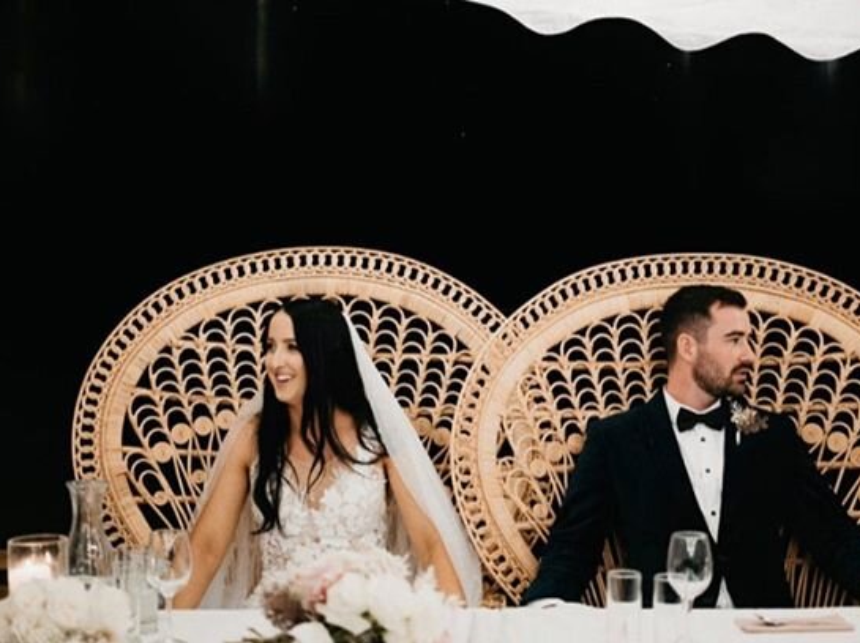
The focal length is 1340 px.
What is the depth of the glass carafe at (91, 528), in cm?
256.2
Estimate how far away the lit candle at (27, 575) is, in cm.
216.6
